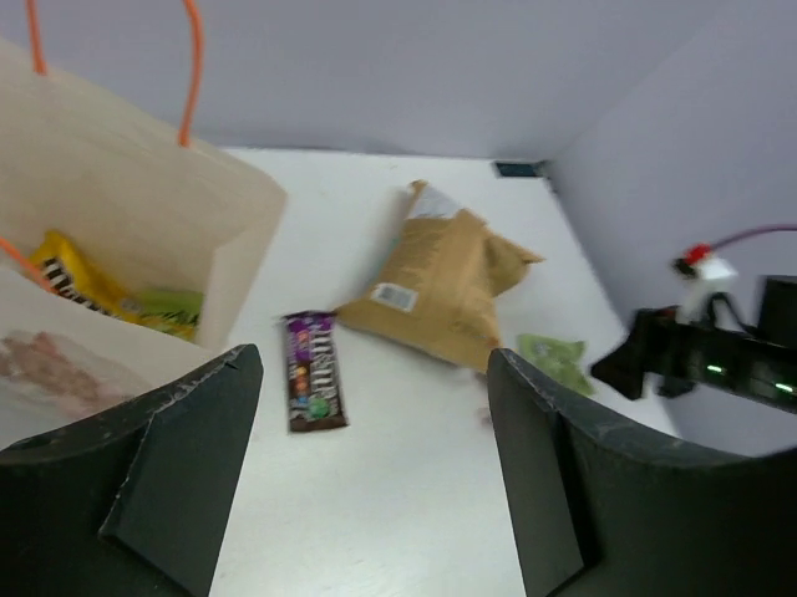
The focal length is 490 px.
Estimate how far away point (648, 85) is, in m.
0.76
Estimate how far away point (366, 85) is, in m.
0.59
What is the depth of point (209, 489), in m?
0.11
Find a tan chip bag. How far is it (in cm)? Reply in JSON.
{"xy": [427, 301], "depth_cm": 53.1}
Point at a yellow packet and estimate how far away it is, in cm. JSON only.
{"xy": [76, 279], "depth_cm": 39.0}
